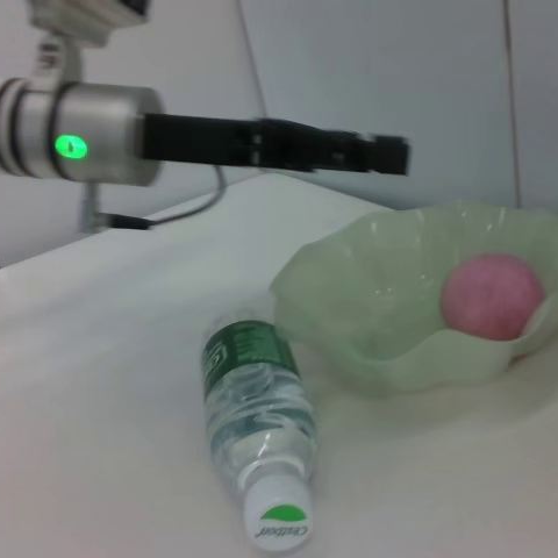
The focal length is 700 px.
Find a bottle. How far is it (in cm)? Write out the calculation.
Position in the image: (260, 429)
Opposite edges: (209, 439), (313, 422)
Apparent size = sqrt((313 - 209)^2 + (439 - 422)^2) = 105 px
True size: about 5.6 cm
Depth = focal length * true size / apparent size = 700 * 5.6 / 105 = 37.3 cm
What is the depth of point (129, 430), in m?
0.469
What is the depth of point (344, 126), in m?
0.766
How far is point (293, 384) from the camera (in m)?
0.391
